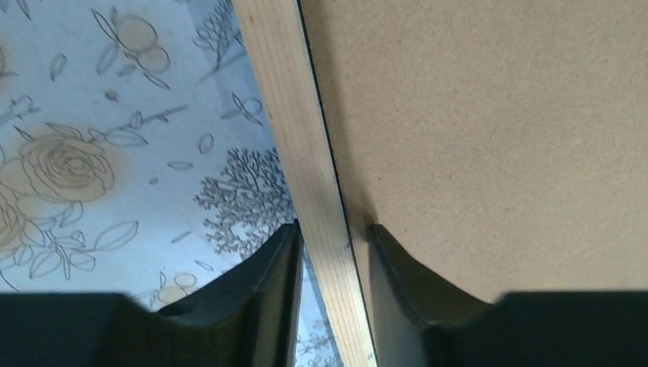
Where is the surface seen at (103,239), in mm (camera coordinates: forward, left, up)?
(155, 80, -20)

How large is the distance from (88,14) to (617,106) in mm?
163

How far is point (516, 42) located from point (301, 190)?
0.255 ft

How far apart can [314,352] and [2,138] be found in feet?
0.514

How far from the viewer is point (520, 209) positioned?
0.156 meters

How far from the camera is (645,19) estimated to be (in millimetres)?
118

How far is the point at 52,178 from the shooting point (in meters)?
0.138

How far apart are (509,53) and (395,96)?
0.036 metres

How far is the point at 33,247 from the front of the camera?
0.154 m

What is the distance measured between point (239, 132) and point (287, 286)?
52 millimetres

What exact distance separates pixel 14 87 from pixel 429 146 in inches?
4.89

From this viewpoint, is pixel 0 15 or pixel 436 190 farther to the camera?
pixel 436 190

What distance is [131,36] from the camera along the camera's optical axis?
0.377 ft

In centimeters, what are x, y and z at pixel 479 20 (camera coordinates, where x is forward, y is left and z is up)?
(11.5, -4.4, 4.6)

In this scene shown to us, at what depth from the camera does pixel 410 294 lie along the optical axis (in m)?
0.081

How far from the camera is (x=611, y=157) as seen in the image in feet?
0.481

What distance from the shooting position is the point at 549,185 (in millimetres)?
151

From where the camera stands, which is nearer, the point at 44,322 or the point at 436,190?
the point at 44,322

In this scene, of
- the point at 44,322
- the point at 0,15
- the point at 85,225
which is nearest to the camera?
the point at 44,322

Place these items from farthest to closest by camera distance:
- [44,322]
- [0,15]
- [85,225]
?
[85,225], [0,15], [44,322]

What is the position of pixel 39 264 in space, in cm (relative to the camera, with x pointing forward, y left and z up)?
(15.9, 10.5, -3.0)

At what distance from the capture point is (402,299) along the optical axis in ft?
0.259
